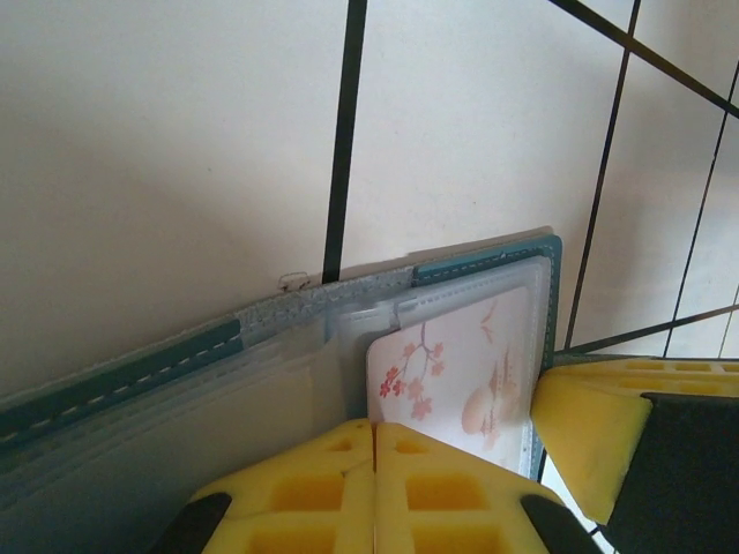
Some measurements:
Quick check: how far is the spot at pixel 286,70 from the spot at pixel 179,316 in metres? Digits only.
0.044
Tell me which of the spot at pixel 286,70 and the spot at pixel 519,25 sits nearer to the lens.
spot at pixel 286,70
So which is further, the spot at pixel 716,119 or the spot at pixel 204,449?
spot at pixel 716,119
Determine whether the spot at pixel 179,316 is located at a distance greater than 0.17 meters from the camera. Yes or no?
no
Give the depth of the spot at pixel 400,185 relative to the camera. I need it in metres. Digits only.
0.095
